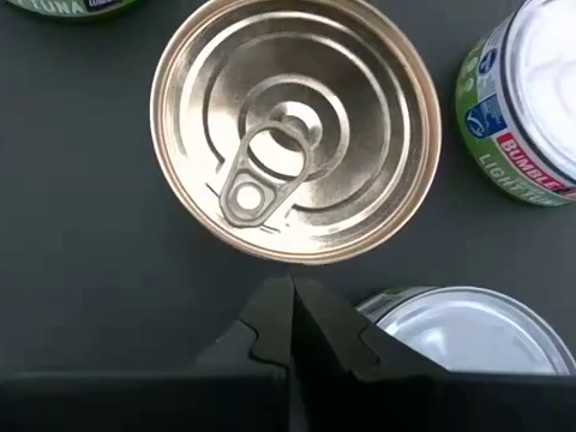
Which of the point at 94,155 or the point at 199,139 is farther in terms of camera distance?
the point at 94,155

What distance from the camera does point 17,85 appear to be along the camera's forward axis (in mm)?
142

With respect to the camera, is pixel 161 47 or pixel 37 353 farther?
pixel 161 47

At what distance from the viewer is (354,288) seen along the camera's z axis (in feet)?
0.518

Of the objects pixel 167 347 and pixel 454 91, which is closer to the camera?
pixel 167 347

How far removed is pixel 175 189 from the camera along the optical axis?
0.341 ft

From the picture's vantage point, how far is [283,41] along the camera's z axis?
0.119 meters

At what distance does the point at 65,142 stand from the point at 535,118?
0.174 metres

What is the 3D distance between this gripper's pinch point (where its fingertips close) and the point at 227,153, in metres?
0.043

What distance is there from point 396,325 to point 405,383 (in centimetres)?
8.5

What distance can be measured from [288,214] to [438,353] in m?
0.065

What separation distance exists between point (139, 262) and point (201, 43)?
80mm

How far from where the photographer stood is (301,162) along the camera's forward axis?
11.9 centimetres

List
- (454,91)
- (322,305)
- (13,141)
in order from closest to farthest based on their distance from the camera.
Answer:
(322,305)
(13,141)
(454,91)

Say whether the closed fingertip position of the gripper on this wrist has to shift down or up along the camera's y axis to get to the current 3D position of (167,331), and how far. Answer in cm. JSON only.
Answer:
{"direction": "down", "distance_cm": 2.3}

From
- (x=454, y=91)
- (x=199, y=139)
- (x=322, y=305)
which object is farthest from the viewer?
(x=454, y=91)

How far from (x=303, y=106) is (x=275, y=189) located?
29 mm

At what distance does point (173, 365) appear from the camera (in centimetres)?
13.8

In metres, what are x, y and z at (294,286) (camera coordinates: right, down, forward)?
(0.001, 0.016, 0.092)

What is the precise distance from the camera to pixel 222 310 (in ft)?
0.477

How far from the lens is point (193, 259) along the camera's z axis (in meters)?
0.146

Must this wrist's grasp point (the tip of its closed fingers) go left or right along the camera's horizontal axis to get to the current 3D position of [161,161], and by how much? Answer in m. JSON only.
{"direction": "left", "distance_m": 0.036}

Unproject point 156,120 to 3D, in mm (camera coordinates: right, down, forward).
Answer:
(-37, -26, 106)

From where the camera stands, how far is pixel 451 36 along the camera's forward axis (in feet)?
0.618

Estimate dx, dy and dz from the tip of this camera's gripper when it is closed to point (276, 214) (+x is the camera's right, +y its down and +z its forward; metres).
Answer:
(-0.005, -0.020, 0.004)

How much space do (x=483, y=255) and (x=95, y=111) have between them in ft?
0.560

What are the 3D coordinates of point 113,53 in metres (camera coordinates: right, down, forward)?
(-0.071, -0.066, 0.152)
